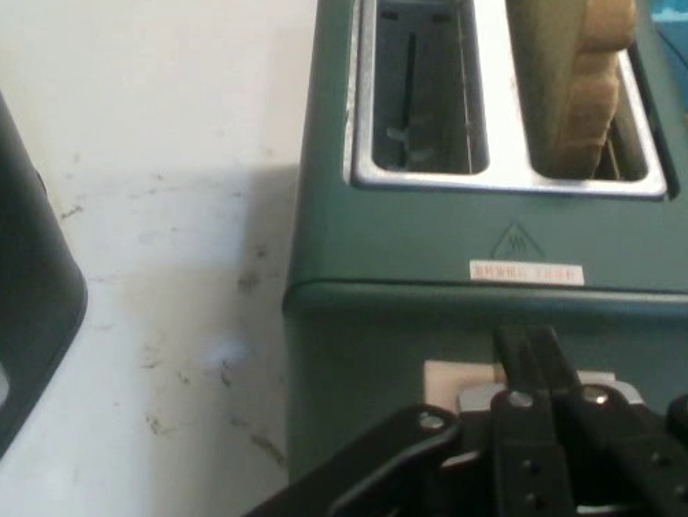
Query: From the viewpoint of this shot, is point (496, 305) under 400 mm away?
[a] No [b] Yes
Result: [b]
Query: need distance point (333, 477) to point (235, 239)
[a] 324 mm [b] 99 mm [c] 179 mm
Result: [a]
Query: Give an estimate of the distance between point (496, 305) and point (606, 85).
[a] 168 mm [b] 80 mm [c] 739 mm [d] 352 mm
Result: [b]
